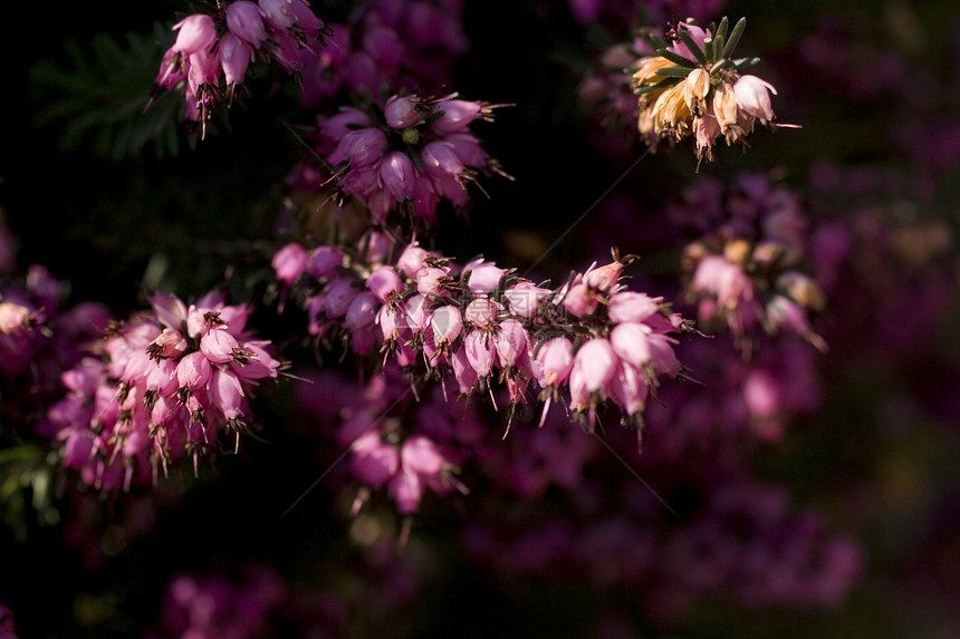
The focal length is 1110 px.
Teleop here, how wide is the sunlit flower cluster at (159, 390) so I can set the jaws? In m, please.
0.019 metres

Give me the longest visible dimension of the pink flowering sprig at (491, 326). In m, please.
0.045 metres

